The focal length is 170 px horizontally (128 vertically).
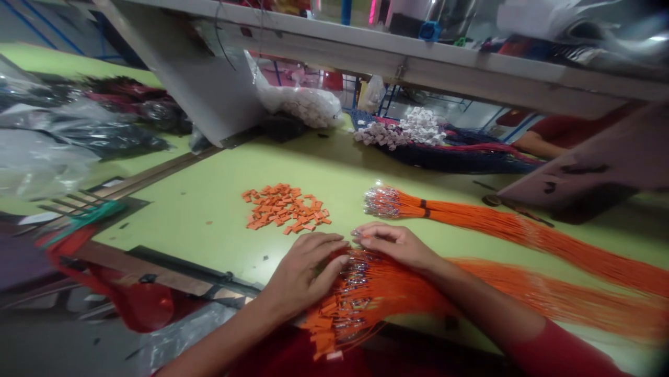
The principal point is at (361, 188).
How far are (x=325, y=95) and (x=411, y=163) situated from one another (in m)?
0.45

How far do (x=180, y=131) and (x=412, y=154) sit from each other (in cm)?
77.6

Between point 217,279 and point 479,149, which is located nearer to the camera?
point 217,279

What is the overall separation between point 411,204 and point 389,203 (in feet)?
0.19

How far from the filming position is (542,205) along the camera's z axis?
521 millimetres

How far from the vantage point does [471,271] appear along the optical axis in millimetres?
320

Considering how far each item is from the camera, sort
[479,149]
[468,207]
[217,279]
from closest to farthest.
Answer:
1. [217,279]
2. [468,207]
3. [479,149]

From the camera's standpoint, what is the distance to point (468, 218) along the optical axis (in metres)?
0.40

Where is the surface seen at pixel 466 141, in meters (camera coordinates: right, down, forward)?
(0.485, -0.288, 0.769)

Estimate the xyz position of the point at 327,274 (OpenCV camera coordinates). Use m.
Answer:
(-0.047, 0.153, 0.223)

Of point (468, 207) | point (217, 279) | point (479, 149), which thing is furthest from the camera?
point (479, 149)

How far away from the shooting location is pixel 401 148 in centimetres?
59.8

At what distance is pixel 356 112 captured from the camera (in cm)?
80.4

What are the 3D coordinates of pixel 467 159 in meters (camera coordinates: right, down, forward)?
(0.402, -0.148, 0.632)

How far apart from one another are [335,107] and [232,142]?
15.78 inches

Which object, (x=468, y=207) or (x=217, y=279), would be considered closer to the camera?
(x=217, y=279)

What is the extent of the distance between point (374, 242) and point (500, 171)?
0.67 m

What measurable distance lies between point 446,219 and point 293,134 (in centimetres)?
61.5

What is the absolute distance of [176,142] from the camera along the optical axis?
0.50 metres

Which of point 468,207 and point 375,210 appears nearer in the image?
point 375,210

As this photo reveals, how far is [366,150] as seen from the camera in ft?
2.01

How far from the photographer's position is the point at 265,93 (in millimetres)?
520

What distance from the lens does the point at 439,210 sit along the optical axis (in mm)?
408
